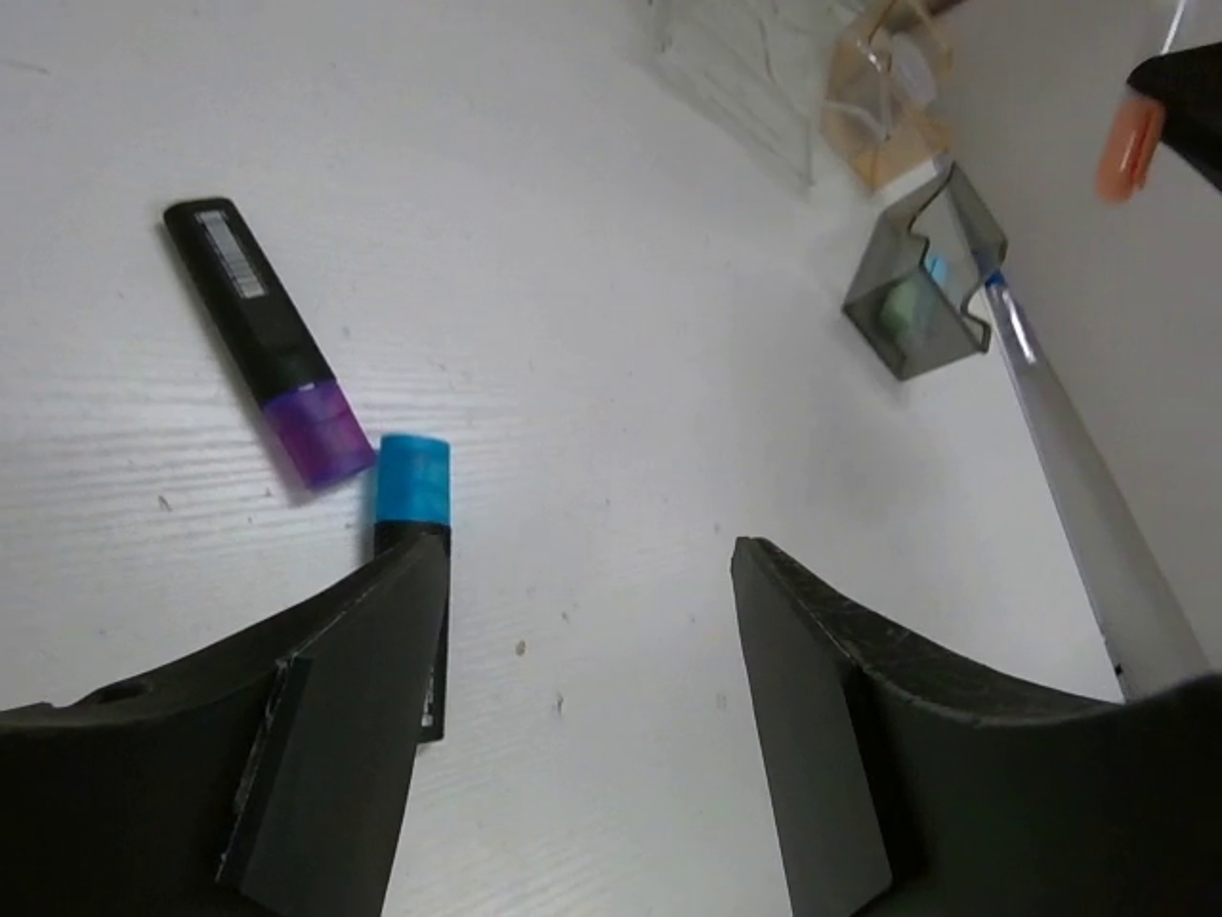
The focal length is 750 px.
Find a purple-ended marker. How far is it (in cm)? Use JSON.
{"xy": [277, 358], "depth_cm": 24.6}
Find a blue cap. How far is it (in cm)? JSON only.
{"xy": [413, 463], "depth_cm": 26.6}
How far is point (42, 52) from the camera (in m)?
0.243
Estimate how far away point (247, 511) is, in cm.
24.1
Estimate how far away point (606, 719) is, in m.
0.303
